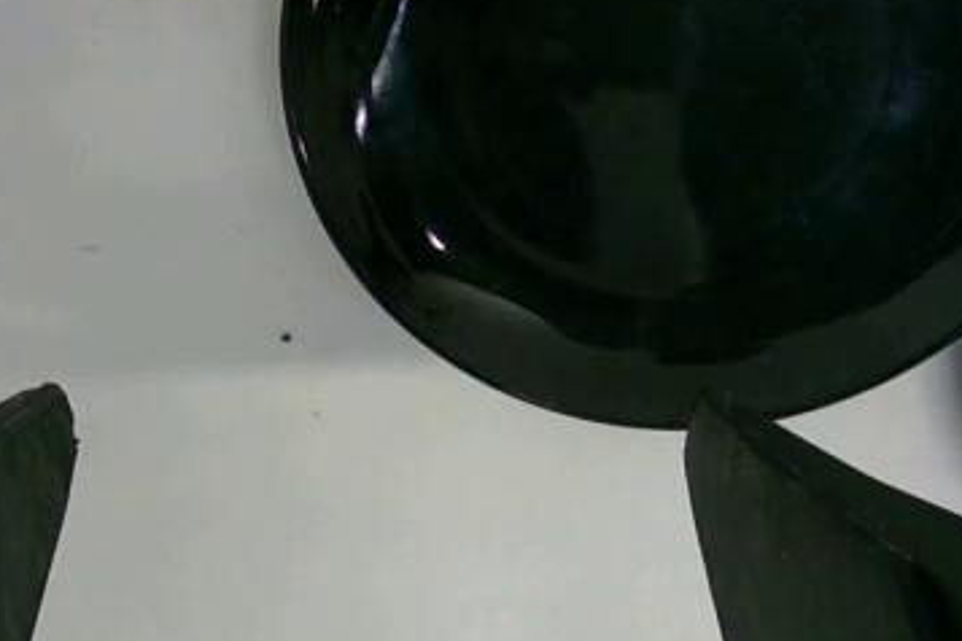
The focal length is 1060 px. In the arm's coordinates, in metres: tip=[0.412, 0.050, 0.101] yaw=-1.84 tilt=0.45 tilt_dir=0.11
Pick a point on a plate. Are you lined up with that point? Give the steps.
Plate: pixel (712, 1)
Where the gripper would land: (462, 199)
Error right in the image ≈ 0.047 m
Error up in the image ≈ 0.043 m
Image right, in the arm's axes = (cos(yaw), sin(yaw)) = (cos(-1.84), sin(-1.84)) = (-0.266, -0.964)
Image up, in the arm's axes = (-sin(yaw), cos(yaw)) = (0.964, -0.266)
Move = error right × image right + error up × image up = 0.047 × (-0.266, -0.964) + 0.043 × (0.964, -0.266) = (0.029, -0.057) m
New position = tip + move = (0.412, 0.050) + (0.029, -0.057) = (0.441, -0.007) m
Length of the move = √(0.029² + (-0.057)²) = 0.064 m
Lined up (within 0.02 m)? 0.064 ≥ 0.02, so no
